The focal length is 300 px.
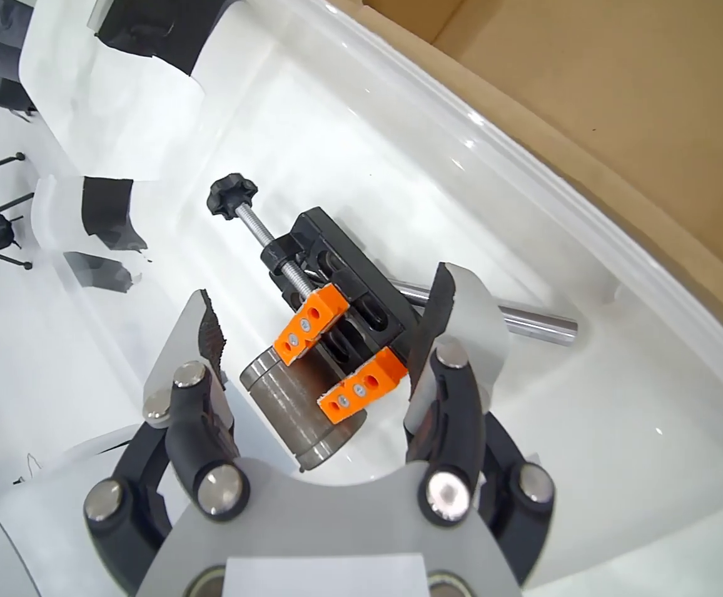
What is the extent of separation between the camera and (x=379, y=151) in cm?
18.1

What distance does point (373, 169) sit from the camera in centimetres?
18.5

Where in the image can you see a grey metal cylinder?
(293,402)

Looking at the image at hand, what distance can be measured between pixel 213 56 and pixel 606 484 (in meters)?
0.39

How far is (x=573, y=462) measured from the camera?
0.17 m

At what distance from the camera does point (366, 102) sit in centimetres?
17.7

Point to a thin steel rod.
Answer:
[533,325]

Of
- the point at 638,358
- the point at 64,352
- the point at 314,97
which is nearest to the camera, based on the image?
the point at 638,358

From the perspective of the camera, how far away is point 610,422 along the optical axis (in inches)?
6.30

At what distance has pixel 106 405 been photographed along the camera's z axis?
5.479ft

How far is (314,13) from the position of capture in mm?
172

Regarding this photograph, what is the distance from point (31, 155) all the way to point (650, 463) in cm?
289.2

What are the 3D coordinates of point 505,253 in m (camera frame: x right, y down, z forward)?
(0.078, -0.024, 0.166)

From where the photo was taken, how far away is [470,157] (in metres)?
0.16

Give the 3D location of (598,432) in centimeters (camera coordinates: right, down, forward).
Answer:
(13.0, 7.4, 16.3)

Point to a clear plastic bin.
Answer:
(515, 174)

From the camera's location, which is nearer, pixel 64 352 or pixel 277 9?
pixel 277 9

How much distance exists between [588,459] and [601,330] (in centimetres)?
7.5

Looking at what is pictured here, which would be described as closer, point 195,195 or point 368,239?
point 368,239

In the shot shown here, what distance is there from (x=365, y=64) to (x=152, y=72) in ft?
0.71

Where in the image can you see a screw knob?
(232, 195)
